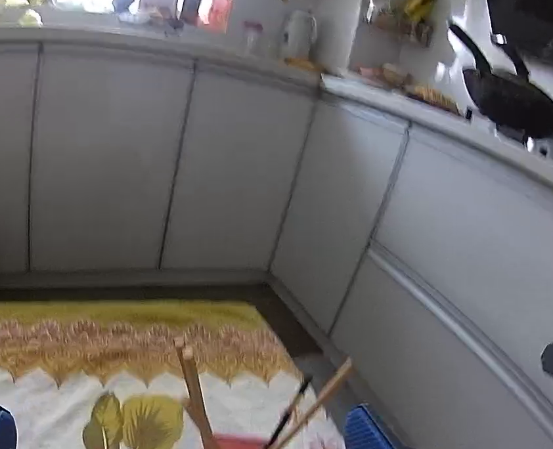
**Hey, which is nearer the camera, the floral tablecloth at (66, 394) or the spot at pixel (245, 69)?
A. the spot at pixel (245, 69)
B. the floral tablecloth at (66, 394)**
B

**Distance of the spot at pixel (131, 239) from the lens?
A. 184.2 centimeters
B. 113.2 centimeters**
B

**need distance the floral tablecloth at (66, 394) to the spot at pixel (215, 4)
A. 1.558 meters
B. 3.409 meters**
A

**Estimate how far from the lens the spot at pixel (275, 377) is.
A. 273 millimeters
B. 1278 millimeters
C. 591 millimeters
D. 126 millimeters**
C

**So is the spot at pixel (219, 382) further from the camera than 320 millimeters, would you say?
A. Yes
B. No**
A

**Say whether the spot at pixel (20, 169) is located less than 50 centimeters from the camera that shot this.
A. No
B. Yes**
A

